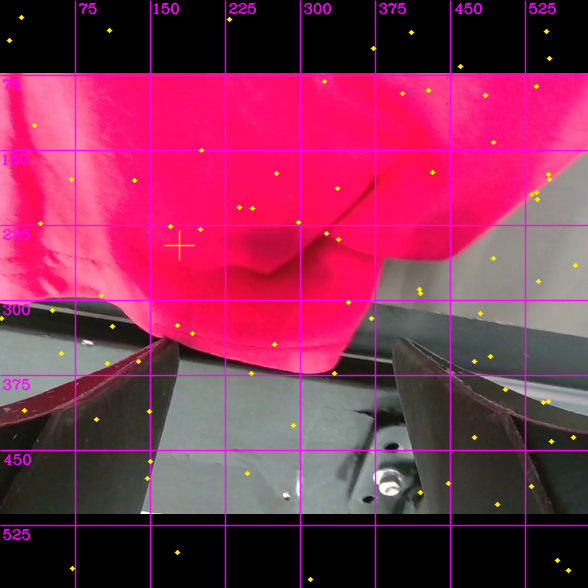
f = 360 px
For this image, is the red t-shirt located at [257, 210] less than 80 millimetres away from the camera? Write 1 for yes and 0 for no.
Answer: 0
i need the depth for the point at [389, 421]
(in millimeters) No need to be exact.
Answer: 160
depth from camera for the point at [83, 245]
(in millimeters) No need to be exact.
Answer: 124
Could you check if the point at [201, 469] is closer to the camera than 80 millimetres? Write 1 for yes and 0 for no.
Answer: 0
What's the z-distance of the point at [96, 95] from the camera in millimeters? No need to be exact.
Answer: 98
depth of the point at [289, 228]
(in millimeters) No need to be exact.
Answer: 114
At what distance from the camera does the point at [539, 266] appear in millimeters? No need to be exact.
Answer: 125
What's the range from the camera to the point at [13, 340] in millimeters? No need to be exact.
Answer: 152
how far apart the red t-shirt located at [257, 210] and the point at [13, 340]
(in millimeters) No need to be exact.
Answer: 124
